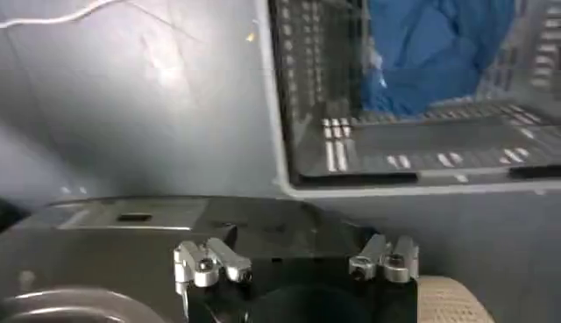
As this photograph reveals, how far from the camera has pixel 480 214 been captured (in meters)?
0.556

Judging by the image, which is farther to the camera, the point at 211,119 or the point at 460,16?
the point at 211,119

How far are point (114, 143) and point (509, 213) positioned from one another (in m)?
0.775

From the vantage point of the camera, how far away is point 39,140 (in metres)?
0.572

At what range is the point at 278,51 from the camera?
11.24 inches

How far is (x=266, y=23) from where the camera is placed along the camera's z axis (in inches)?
10.35

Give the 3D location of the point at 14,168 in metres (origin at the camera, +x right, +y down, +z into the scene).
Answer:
(-0.559, 0.006, 0.602)

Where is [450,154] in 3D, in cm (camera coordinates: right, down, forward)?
(20.5, -1.2, 34.8)

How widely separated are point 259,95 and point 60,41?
0.355 m

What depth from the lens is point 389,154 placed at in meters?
0.367

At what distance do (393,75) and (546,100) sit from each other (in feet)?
0.696

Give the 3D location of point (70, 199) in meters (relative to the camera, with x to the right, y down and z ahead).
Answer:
(-0.459, 0.075, 0.625)

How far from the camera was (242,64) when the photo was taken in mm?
484

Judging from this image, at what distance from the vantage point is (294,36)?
0.334m

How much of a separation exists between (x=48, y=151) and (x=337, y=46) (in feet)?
1.951

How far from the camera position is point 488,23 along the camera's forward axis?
37.3 centimetres

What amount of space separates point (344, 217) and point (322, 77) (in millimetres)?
273

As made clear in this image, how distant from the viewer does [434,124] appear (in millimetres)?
419

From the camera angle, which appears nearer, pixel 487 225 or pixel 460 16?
pixel 460 16

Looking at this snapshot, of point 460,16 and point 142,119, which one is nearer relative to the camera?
point 460,16

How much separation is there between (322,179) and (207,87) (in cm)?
28.5
